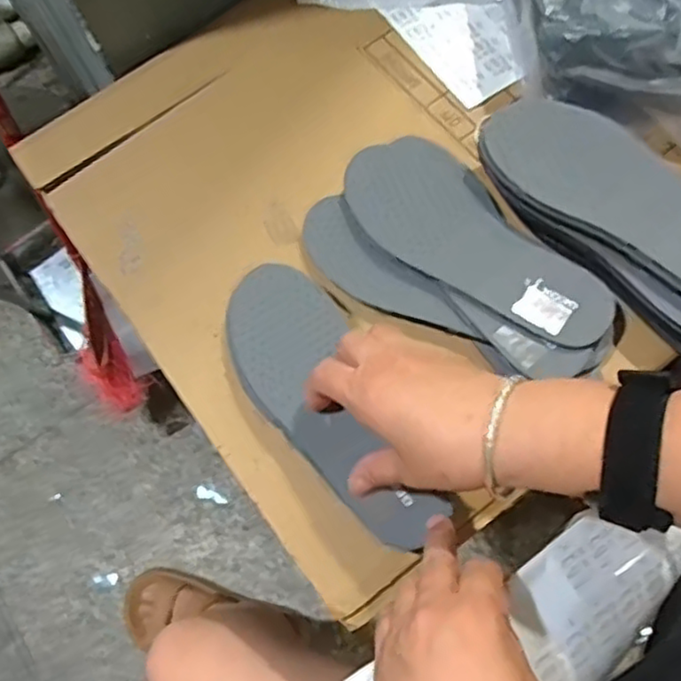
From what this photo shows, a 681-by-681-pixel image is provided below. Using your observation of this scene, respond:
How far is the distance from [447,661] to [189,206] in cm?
35.9

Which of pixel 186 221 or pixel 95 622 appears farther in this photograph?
pixel 95 622

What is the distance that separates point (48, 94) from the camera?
128.1 cm

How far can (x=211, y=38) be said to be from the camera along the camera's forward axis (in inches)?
22.23

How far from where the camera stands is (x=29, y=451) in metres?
1.034

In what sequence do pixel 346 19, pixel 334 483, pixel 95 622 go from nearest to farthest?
pixel 334 483, pixel 346 19, pixel 95 622

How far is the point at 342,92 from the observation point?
20.46 inches

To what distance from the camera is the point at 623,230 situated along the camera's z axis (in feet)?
1.358

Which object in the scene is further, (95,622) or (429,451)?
(95,622)

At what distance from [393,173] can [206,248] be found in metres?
0.144

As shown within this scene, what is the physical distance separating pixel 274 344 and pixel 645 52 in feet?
1.016

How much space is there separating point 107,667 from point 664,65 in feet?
3.126

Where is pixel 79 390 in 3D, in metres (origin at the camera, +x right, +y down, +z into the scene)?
(-0.417, 0.080, 1.076)

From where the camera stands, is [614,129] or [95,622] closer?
[614,129]

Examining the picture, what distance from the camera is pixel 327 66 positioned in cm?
53.2

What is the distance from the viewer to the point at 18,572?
0.968 m

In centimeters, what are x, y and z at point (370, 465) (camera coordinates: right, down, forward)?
(1.7, 7.1, 37.9)

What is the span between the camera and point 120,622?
37.18 inches

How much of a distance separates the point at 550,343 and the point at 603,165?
0.386 ft

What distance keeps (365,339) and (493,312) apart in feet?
0.315

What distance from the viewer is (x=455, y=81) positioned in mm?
520

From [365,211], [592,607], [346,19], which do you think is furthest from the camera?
[346,19]

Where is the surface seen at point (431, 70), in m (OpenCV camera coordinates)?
(0.071, -0.210, 0.523)
